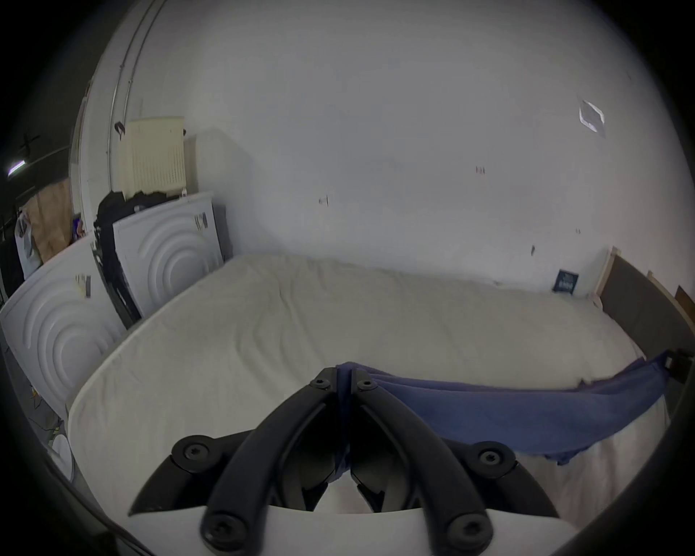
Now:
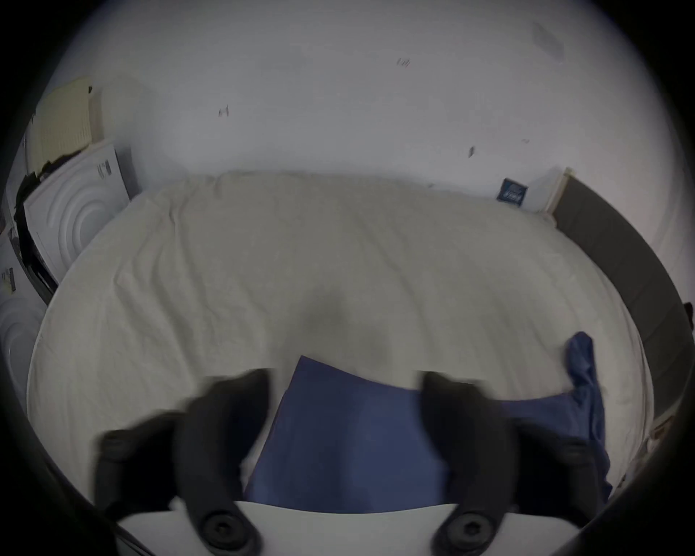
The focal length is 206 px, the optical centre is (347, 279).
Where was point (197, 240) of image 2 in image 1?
[319, 332]
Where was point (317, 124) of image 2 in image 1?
[406, 228]
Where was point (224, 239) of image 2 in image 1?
[344, 336]
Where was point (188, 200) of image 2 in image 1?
[296, 283]
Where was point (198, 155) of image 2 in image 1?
[296, 235]
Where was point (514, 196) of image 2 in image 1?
[567, 285]
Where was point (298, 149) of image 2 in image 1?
[388, 248]
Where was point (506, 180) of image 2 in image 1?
[560, 271]
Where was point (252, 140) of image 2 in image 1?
[348, 233]
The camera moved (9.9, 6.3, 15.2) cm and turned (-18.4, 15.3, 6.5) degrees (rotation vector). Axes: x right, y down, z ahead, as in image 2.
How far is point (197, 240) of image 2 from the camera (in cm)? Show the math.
In image 1: (319, 332)
Lens distortion: too large to triangulate
Estimated depth ≈ 33.4 cm
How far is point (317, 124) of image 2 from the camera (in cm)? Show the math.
In image 1: (406, 228)
Lens distortion: too large to triangulate
Estimated depth ≈ 58.7 cm
